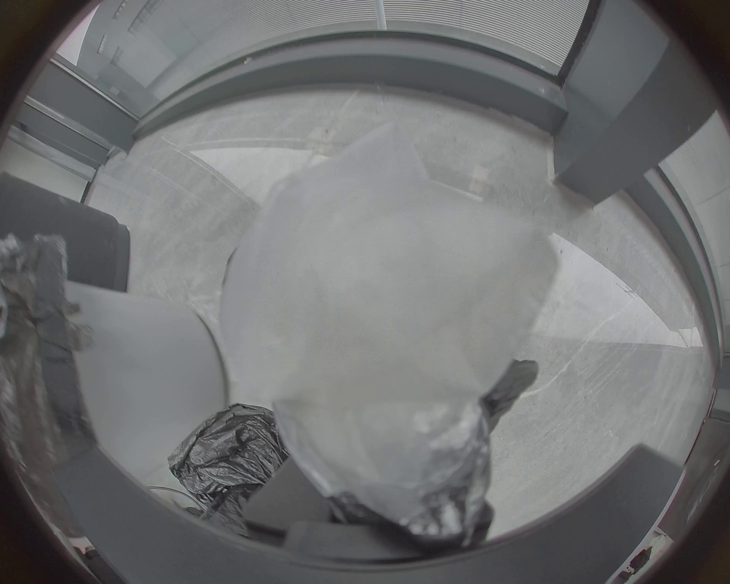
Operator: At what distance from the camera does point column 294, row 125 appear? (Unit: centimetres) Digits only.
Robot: 20.5
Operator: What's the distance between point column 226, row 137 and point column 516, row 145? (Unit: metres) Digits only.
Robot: 0.418
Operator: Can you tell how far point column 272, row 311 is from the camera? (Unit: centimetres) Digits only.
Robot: 16.8
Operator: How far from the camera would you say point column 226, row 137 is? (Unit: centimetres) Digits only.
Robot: 23.1
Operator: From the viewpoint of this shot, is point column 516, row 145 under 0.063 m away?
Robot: No
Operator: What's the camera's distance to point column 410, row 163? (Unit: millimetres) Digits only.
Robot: 169
